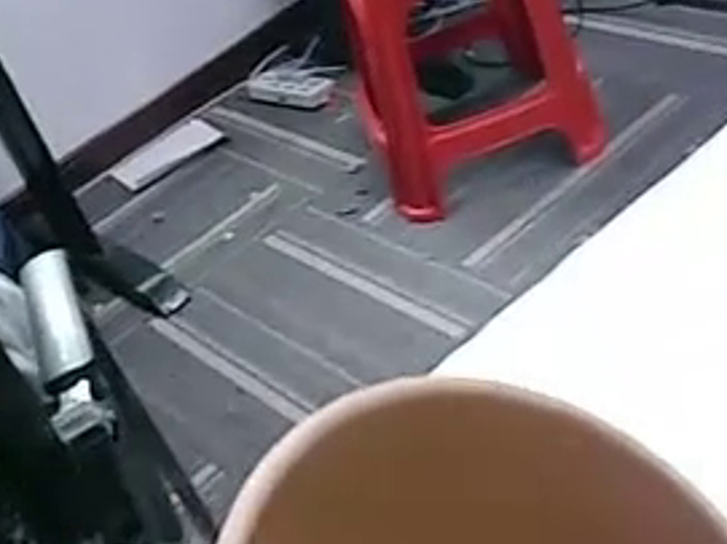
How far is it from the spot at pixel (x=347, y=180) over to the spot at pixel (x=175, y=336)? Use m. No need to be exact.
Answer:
0.4 m
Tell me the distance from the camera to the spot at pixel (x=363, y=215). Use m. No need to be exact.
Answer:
1.7 m
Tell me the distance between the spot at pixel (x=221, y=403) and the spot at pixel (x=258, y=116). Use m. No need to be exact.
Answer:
0.7 m
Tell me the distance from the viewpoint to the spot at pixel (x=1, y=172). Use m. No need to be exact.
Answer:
1.7 m
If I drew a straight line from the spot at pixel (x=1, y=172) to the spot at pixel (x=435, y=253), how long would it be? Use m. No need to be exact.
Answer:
0.6 m
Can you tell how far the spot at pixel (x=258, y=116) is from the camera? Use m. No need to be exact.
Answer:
2.0 m
